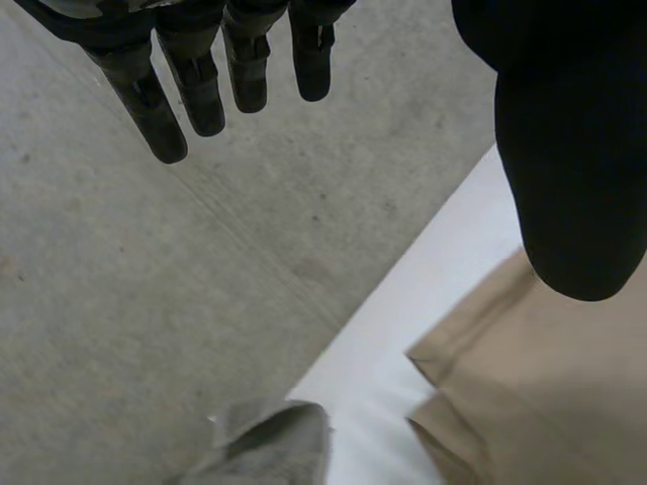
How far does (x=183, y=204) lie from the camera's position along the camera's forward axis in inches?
23.06

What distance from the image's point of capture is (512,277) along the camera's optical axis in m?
0.353

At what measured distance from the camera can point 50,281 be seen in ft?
1.700

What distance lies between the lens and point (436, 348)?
0.352 meters

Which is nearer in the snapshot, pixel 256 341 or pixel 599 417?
pixel 599 417

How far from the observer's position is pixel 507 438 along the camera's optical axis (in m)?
0.238

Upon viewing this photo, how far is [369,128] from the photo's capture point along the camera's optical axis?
702 millimetres

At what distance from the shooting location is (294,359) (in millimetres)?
607

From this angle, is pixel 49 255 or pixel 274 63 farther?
pixel 274 63

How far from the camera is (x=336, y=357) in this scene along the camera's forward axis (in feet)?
1.835

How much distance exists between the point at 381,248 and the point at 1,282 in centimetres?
54.1

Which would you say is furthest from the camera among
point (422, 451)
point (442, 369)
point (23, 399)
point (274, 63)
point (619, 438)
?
point (274, 63)

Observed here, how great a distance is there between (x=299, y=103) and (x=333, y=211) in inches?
7.53

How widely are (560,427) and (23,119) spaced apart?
0.681m

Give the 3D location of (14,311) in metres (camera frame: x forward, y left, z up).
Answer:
(0.502, 0.395, -0.084)

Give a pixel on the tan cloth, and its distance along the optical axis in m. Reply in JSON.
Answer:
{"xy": [546, 405], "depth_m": 0.235}

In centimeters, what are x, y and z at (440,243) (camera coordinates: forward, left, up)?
(58.3, -17.0, 0.4)

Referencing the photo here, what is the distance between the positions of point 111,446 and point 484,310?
0.498m
